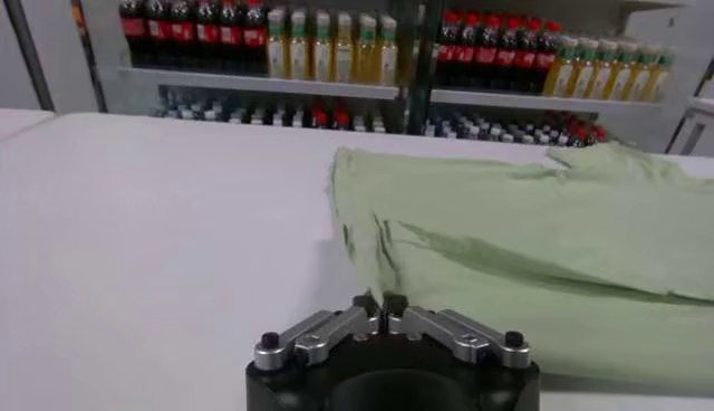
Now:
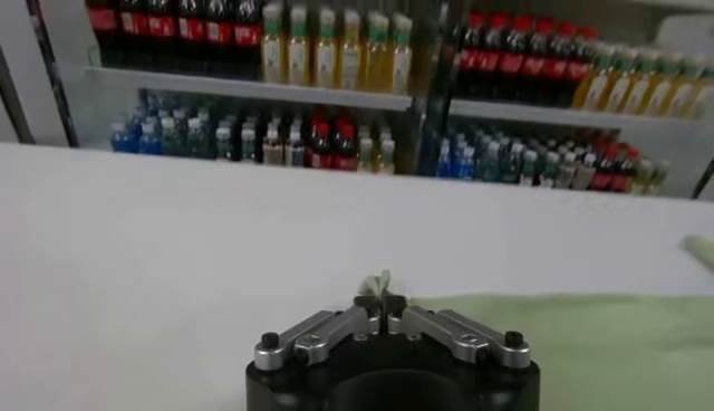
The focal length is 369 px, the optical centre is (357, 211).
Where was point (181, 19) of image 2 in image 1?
[198, 25]
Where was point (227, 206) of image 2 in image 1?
[245, 147]
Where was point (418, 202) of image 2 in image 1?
[379, 147]
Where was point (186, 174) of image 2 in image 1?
[216, 130]
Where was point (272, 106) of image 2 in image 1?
[277, 99]
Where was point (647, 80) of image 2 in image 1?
[609, 68]
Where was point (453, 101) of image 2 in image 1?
[433, 89]
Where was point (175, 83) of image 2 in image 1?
[194, 79]
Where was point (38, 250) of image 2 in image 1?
[133, 165]
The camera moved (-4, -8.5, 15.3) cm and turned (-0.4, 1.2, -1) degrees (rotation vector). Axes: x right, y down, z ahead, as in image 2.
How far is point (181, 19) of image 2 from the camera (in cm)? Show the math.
In image 1: (198, 25)
Lens distortion: small
Corrected for the turn = (198, 25) rotated by (0.4, -1.2, 1) degrees = (192, 17)
Shift in x = 192 − 181 = 11 px
Pixels from centre = 192 − 357 = -165 px
Depth = (focal length × move right − pixels from centre × move ahead) ÷ shift = (369 × (-4) − (-165) × 15.3) ÷ 11 = (-1476 − (-2524.5)) ÷ 11 = 1048.5 ÷ 11 = 95.3 cm
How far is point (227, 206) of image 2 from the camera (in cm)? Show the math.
In image 1: (245, 147)
Lens distortion: small
Corrected for the turn = (245, 147) rotated by (0.4, -1.2, 1) degrees = (238, 142)
Shift in y = 142 − 206 = -64 px
Pixels from centre = 142 − 211 = -69 px
Depth = (focal length × move down − pixels from centre × move ahead) ÷ shift = (369 × (-8.5) − (-69) × 15.3) ÷ (-64) = (-3136.5 − (-1055.7)) ÷ (-64) = -2080.8 ÷ (-64) = 32.5 cm
